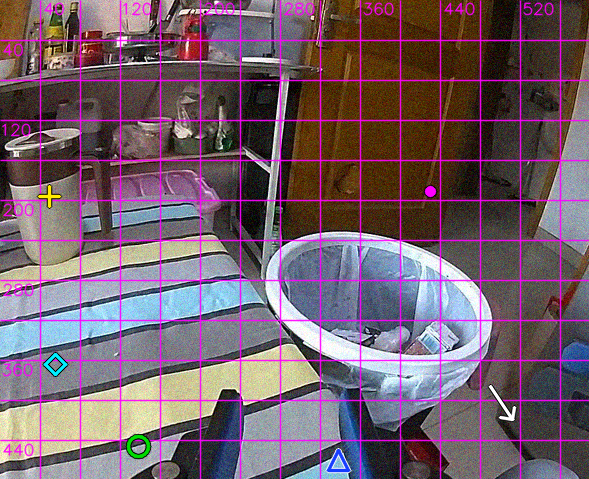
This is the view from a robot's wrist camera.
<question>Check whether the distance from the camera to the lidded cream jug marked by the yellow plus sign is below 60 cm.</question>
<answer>Yes.</answer>
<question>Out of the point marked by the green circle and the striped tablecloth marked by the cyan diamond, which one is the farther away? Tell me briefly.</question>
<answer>The striped tablecloth marked by the cyan diamond is the more distant one.</answer>
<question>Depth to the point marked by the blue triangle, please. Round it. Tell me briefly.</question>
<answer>Somewhere near 20 cm.</answer>
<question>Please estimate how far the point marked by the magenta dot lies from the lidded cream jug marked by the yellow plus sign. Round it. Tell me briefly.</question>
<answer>157 cm</answer>
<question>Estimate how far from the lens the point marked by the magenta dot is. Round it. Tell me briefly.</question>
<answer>Maybe 162 cm.</answer>
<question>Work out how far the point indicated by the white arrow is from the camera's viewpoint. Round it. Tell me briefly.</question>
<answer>About 79 cm from the camera.</answer>
